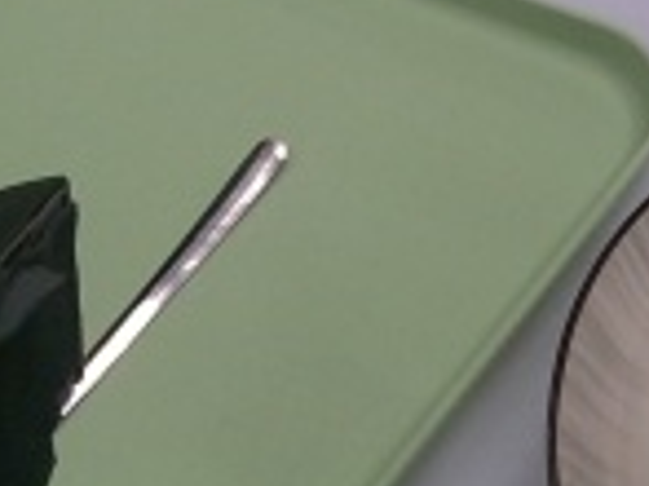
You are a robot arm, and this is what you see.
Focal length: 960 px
Input: Now find how far the spoon handle @ <196, 240> is from point <121, 64>.
A. 15.1 cm
B. 8.3 cm
C. 2.5 cm
D. 4.6 cm
Output: B. 8.3 cm
Input: Estimate the true distance between point <187, 15> and point <456, 254>.
A. 8.1 cm
B. 13.7 cm
C. 2.9 cm
D. 4.8 cm
Output: B. 13.7 cm
Input: Which object has the greater depth, point <214, 72> or the spoon handle @ <196, 240>?
A. the spoon handle @ <196, 240>
B. point <214, 72>
Output: B. point <214, 72>
Input: What's the range from the camera to point <125, 103>?
A. 61.2 cm
B. 125.3 cm
C. 29.9 cm
Output: C. 29.9 cm
Input: For this image, determine the depth of point <125, 311>.
A. 24.9 cm
B. 44.0 cm
C. 77.6 cm
Output: A. 24.9 cm
Input: Given point <456, 254> and point <121, 64>, return the one farther from the camera.
A. point <456, 254>
B. point <121, 64>
Output: B. point <121, 64>
Input: How far from the camera would you say point <187, 15> is?
A. 19.9 cm
B. 32.1 cm
Output: B. 32.1 cm
